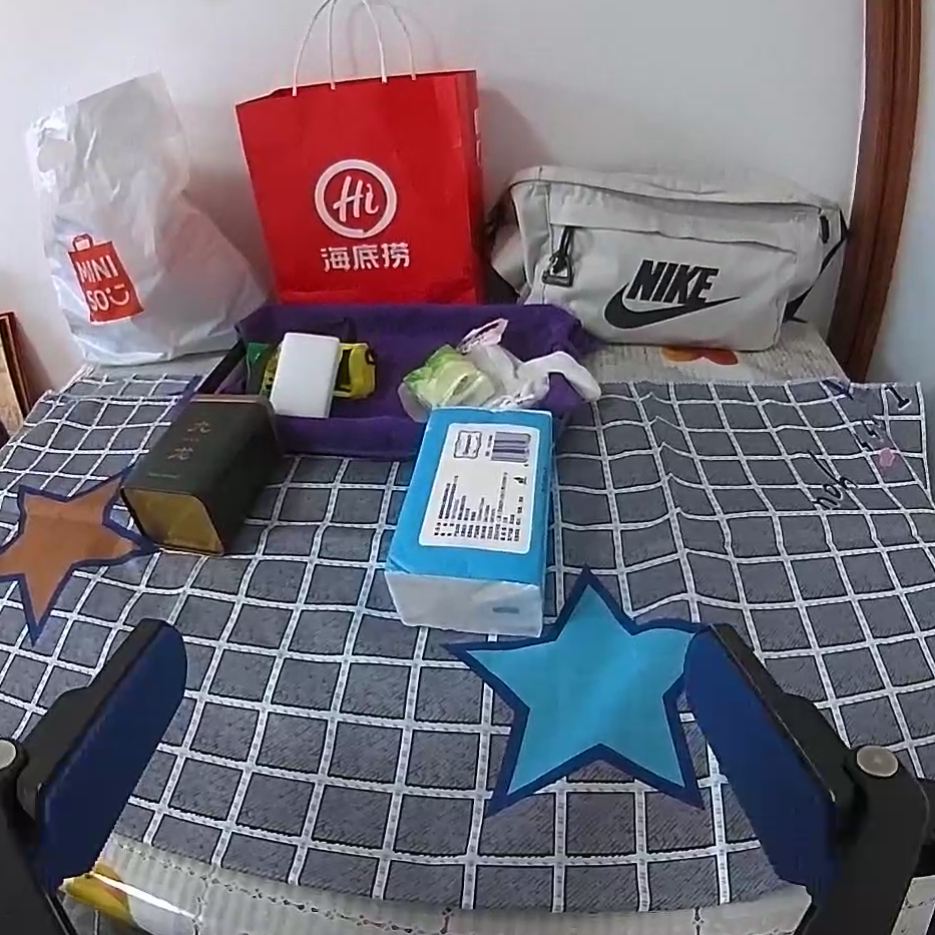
the blue tissue pack @ (465,564) aperture needed: 90 millimeters
nearer the camera, the purple tray @ (404,333) or the blue star @ (593,690): The blue star
the blue star @ (593,690)–the purple tray @ (404,333) distance: 436 millimeters
